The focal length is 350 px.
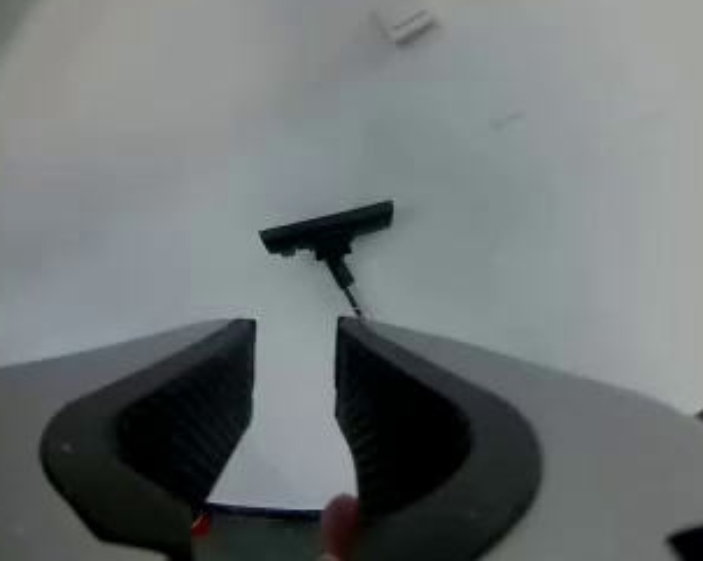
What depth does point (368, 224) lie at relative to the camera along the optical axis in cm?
68.3

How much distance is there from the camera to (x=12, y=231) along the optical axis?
1.080 meters

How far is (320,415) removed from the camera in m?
1.041

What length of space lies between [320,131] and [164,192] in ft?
1.504

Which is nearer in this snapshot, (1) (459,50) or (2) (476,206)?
(1) (459,50)

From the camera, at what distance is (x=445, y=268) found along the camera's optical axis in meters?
0.762

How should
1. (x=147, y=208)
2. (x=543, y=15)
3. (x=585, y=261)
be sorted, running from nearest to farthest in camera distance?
1. (x=543, y=15)
2. (x=585, y=261)
3. (x=147, y=208)

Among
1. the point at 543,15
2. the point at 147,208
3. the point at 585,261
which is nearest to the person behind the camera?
the point at 543,15

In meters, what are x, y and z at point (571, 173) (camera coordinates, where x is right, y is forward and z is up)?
(0.436, 0.625, 0.180)

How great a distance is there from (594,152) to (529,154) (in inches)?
5.29

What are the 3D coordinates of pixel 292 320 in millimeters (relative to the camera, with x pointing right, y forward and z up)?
(-146, 903, -102)

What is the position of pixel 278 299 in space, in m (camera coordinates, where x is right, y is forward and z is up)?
(-0.178, 0.883, -0.050)

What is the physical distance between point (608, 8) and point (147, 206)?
3.828ft

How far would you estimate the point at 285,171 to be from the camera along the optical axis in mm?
726

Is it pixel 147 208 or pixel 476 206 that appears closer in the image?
pixel 476 206

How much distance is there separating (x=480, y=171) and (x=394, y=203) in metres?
0.183

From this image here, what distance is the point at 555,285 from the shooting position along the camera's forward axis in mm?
737

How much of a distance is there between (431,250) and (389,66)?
1.265 ft

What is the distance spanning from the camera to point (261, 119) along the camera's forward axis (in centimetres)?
68.1

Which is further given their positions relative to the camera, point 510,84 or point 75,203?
point 75,203

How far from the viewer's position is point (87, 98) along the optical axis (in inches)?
29.07

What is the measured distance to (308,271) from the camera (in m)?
0.829

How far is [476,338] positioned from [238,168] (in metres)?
0.665
